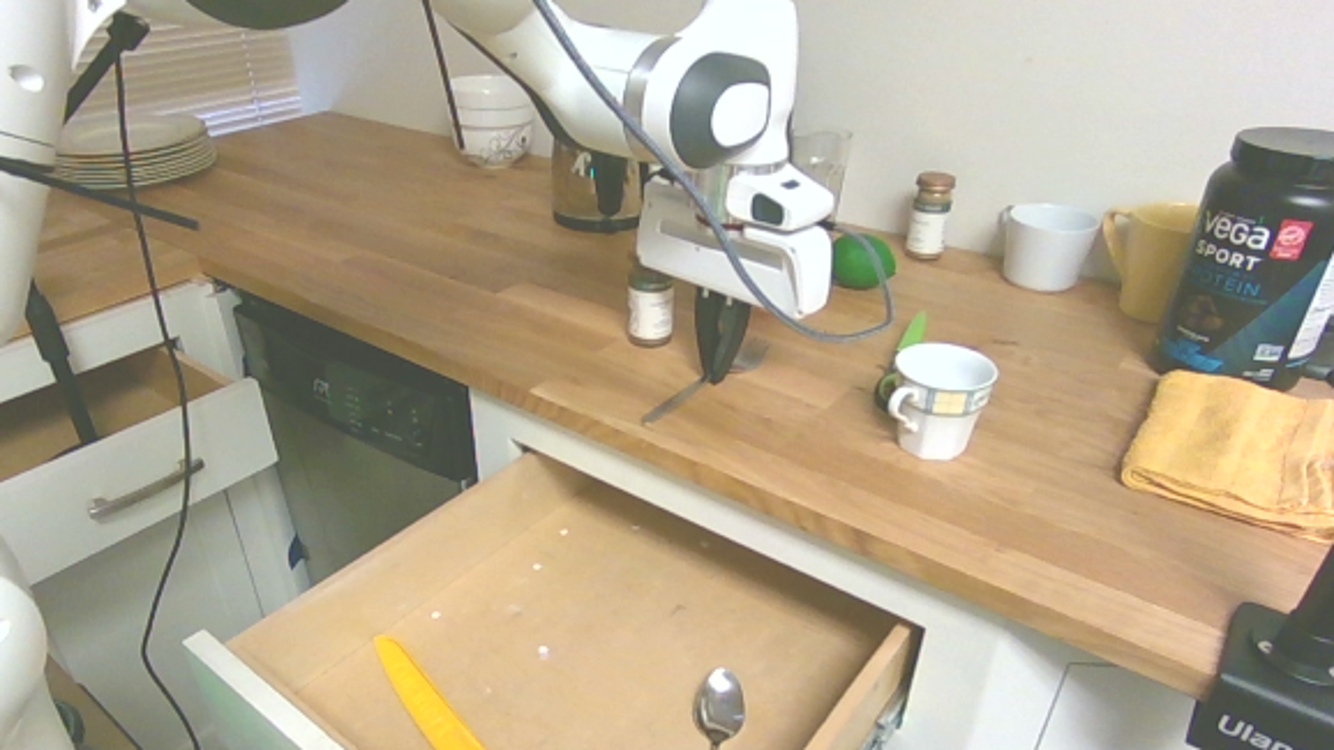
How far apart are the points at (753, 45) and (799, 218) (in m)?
0.14
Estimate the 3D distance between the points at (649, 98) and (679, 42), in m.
0.05
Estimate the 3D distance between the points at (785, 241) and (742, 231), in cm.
5.1
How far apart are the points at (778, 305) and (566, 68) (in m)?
0.27
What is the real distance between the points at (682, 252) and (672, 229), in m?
0.02
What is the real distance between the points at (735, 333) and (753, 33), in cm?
26.7
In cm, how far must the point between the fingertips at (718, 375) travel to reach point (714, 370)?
1.5
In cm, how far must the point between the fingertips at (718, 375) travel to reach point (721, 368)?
2.1
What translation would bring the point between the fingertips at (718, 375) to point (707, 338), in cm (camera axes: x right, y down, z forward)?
-1.4, -3.4, -2.2
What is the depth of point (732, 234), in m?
0.79
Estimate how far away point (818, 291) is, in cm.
76.4
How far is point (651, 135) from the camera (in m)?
0.67
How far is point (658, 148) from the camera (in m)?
0.67
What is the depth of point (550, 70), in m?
0.69
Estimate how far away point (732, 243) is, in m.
0.80
